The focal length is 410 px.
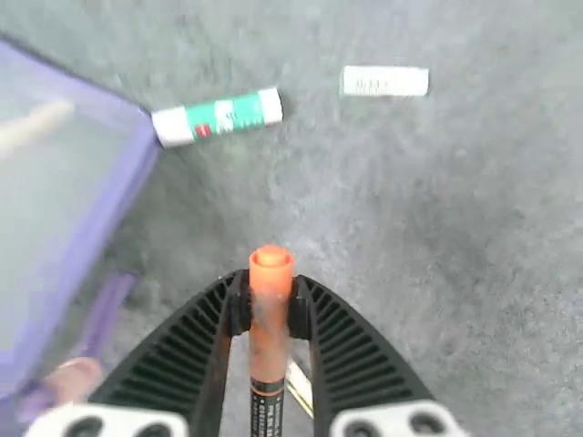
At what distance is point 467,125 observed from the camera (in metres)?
0.317

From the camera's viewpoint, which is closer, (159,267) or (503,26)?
(159,267)

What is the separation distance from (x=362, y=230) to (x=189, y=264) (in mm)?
125

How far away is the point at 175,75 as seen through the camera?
0.945 feet

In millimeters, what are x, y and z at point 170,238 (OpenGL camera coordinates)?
(-89, -14, -282)

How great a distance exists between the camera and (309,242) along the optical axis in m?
0.295

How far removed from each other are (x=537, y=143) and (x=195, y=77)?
0.872 ft

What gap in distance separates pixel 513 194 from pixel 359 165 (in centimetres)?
12.4

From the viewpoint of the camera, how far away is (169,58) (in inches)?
11.34

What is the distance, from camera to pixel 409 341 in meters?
0.300

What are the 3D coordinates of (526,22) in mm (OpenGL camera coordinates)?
(181, 157, -328)

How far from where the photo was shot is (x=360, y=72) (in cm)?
30.7

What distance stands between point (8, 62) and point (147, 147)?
0.351 ft

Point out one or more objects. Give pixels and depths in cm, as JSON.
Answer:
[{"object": "small white eraser", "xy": [384, 81], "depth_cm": 30.9}, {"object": "pouch", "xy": [55, 201], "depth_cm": 27.3}, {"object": "orange-capped marker", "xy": [269, 365], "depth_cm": 13.5}]

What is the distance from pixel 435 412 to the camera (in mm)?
74

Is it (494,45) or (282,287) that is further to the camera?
(494,45)

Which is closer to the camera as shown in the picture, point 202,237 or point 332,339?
point 332,339

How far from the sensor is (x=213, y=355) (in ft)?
0.310
